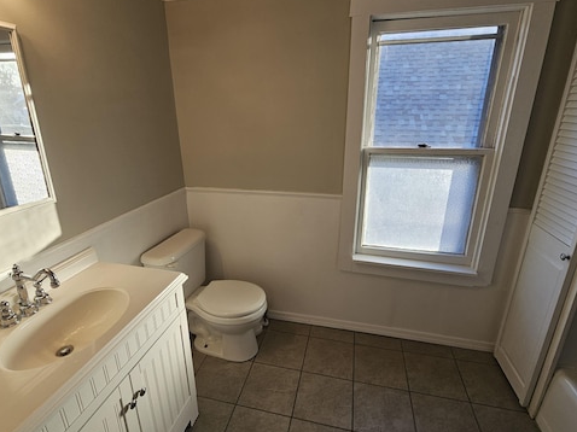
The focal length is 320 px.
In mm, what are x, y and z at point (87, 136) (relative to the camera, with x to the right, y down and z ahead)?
(-896, -351, 1368)

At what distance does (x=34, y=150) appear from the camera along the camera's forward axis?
1159 mm

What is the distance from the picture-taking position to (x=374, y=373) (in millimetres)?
1904

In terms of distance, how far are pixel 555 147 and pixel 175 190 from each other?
2.07 meters

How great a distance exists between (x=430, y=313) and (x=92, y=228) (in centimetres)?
200

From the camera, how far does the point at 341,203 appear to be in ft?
6.38

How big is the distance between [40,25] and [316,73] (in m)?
1.24

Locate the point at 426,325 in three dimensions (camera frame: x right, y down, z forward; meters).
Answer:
(0.89, 0.71, 2.11)

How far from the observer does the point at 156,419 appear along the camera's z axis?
122 cm

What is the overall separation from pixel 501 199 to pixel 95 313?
2009 millimetres

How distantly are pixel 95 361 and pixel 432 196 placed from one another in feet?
5.92

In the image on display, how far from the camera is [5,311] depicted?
100 cm

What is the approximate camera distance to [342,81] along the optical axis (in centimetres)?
173

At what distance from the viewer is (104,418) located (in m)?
0.95

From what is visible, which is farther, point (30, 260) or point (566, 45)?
point (566, 45)

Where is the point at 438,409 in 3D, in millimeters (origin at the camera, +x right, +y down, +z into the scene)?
(770, 1000, 1683)

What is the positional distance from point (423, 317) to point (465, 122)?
1.22 meters

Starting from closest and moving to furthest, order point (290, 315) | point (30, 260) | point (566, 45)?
point (30, 260)
point (566, 45)
point (290, 315)

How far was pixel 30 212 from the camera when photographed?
1.16 metres

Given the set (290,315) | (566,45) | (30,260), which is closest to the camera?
(30,260)

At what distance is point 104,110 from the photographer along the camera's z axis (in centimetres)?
144

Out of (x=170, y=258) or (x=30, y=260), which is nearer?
(x=30, y=260)

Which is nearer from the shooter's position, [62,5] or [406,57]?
[62,5]
